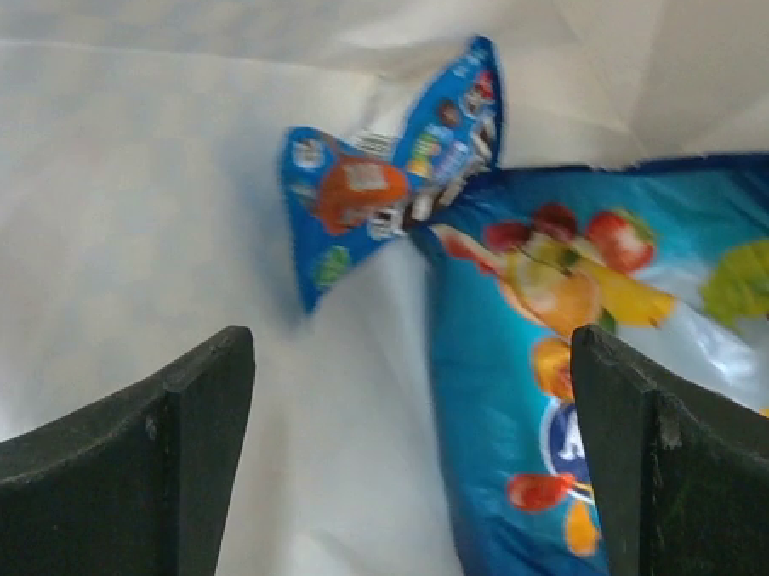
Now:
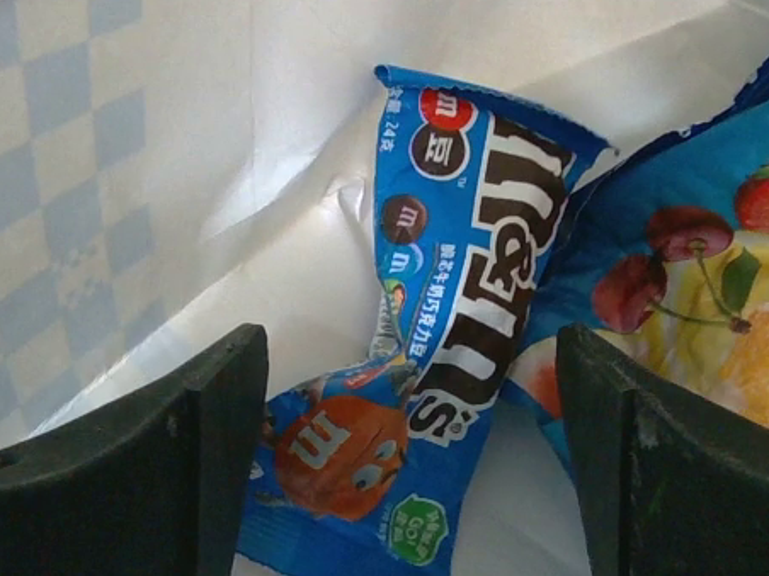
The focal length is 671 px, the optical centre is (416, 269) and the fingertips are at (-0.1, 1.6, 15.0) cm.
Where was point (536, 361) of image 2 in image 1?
[448, 233]
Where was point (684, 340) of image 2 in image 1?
[531, 268]
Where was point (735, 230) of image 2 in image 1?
[579, 236]
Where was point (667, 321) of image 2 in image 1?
[524, 257]
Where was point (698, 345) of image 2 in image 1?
[539, 273]
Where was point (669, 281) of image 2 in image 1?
[531, 241]
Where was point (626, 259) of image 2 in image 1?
[512, 221]
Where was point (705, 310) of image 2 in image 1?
[550, 260]
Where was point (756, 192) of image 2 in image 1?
[604, 219]
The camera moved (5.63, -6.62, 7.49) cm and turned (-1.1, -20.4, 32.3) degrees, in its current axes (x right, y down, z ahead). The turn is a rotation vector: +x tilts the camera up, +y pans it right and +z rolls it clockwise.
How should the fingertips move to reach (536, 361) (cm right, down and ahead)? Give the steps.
In image 1: (448, 233)
Lens distortion: small
With the camera's turn undone = (448, 233) rotated by (1.1, 20.4, -32.3) degrees = (658, 135)
Disparity in y = 135 − 361 = -226 px
Pixels from centre = 135 − 269 = -134 px
Depth = (focal length × move down − pixels from centre × move ahead) / disparity = (671 × (-6.62) − (-134) × 7.49) / (-226) = (-4442.02 − (-1003.66)) / (-226) = -3438.36 / (-226) = 15.2 cm
Right of the camera = (x − centre x) × depth / focal length = (536 − 416) × 15.2 / 671 = 2.7 cm
Down from the camera = (y − centre y) × depth / focal length = (361 − 269) × 15.2 / 671 = 2.1 cm
Offset = (right, down, depth) − fingertips = (2.7, 2.1, 15.2) − (-0.1, 1.6, 15.0) = (2.8, 0.5, 0.2) cm
If I closed now, would that point be between the fingertips? maybe
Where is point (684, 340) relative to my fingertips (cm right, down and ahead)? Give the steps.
In image 1: (531, 268)
Lens distortion: small
With the camera's turn undone = (531, 268) rotated by (1.1, 20.4, -32.3) degrees = (765, 113)
Disparity in y = 113 − 340 = -227 px
Pixels from centre = 113 − 269 = -156 px
Depth = (focal length × move down − pixels from centre × move ahead) / disparity = (671 × (-6.62) − (-156) × 7.49) / (-227) = (-4442.02 − (-1168.44)) / (-227) = -3273.58 / (-227) = 14.4 cm
Right of the camera = (x − centre x) × depth / focal length = (684 − 416) × 14.4 / 671 = 5.8 cm
Down from the camera = (y − centre y) × depth / focal length = (340 − 269) × 14.4 / 671 = 1.5 cm
Offset = (right, down, depth) − fingertips = (5.8, 1.5, 14.4) − (-0.1, 1.6, 15.0) = (5.9, -0.1, -0.6) cm
If I closed now, would that point be between the fingertips? no
